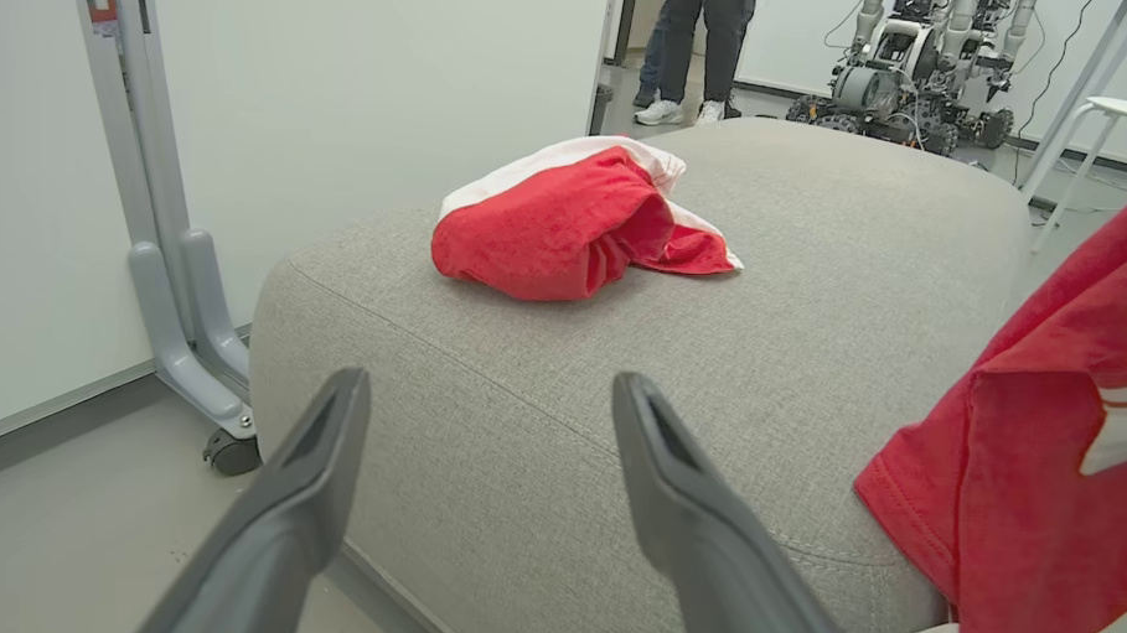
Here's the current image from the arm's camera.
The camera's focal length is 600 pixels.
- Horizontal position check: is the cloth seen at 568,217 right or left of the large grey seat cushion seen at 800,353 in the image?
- left
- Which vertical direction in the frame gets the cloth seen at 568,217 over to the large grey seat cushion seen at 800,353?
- down
